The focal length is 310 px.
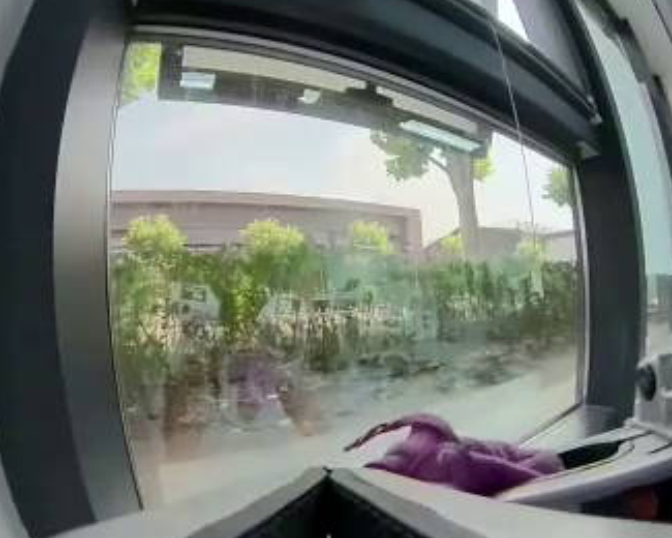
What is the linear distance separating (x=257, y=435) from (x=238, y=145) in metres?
0.298

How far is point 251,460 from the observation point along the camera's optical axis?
0.919 ft

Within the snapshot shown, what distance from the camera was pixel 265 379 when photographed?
300 mm

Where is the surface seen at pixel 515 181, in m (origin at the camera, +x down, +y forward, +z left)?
(-0.164, 0.524, -0.321)

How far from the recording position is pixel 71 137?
0.138 m

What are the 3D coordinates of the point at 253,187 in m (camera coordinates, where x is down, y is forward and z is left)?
(-0.083, 0.309, 0.082)

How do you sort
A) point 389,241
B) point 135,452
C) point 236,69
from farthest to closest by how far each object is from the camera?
point 389,241 > point 236,69 > point 135,452

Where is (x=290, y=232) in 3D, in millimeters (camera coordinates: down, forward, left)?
(-38, 324, 47)

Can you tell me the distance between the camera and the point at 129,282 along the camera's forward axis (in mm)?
247

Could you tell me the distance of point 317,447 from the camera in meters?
0.313

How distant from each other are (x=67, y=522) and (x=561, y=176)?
0.888 meters

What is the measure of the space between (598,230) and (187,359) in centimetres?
81.0

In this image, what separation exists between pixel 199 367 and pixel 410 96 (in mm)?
427

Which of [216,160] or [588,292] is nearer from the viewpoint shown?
[216,160]

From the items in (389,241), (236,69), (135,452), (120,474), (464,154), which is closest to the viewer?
(120,474)

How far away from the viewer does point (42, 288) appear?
111 mm

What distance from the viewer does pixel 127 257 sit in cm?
24.7

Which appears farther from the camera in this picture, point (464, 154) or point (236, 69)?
point (464, 154)

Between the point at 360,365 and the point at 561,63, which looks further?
the point at 561,63

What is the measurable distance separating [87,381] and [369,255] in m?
0.300

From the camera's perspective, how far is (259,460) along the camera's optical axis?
0.283m

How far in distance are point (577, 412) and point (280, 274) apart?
688 millimetres

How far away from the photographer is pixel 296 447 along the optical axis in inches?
11.95
